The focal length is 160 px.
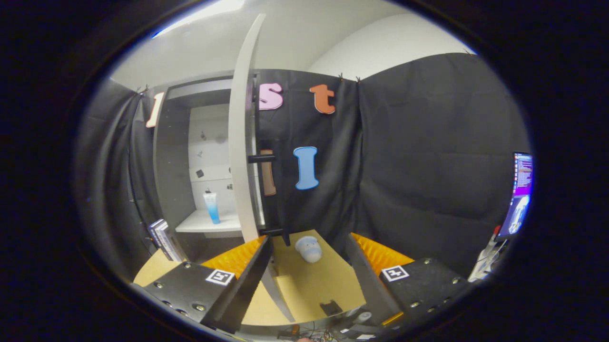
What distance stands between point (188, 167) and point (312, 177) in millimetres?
762

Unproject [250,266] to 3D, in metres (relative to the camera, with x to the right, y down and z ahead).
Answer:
(-0.042, 0.073, 0.089)

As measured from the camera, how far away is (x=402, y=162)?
0.821m

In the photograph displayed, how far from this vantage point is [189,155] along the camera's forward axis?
23.79 inches

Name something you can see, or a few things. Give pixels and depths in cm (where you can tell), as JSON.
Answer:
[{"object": "cabinet", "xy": [178, 156], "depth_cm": 49.4}, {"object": "upright tube", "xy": [211, 207], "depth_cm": 48.0}, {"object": "small pale blue soft toy", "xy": [309, 249], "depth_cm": 70.4}, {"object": "lit screen", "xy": [519, 194]}, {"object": "tan table", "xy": [314, 288], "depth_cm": 48.3}, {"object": "dark handle", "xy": [260, 158]}]

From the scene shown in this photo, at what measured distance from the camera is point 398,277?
0.061 meters

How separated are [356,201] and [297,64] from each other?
219.3 cm

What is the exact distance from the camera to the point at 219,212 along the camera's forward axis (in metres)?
0.621

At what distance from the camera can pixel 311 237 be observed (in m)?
0.803

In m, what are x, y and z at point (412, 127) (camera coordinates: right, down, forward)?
(0.607, -0.335, 0.717)

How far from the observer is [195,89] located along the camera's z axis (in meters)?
0.383

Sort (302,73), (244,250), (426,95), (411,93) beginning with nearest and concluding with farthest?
(244,250)
(426,95)
(411,93)
(302,73)

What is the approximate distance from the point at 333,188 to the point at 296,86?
88.0 centimetres

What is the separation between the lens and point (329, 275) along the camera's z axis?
0.559 metres

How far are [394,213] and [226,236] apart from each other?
102.1 centimetres

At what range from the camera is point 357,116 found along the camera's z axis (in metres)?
1.082

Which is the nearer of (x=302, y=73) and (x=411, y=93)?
(x=411, y=93)

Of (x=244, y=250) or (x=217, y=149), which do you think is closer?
(x=244, y=250)
